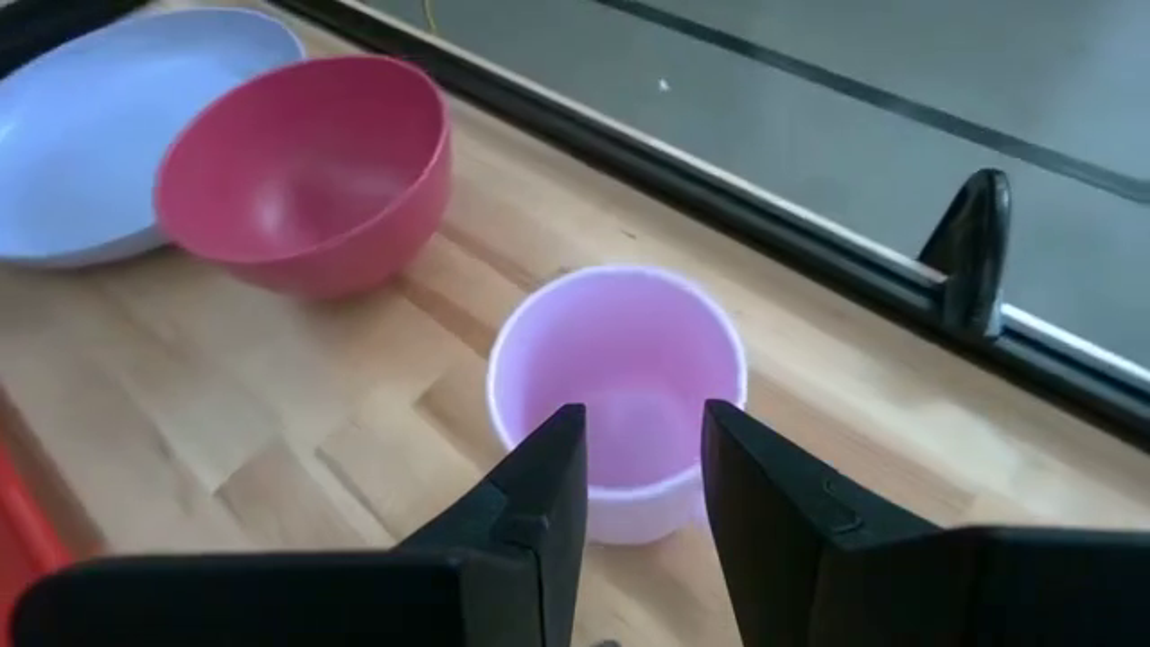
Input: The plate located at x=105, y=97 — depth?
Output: 45.0 centimetres
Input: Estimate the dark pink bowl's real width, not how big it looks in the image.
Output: 14.7 centimetres
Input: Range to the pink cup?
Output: 24.1 centimetres
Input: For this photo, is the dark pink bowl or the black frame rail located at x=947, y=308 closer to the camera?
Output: the black frame rail
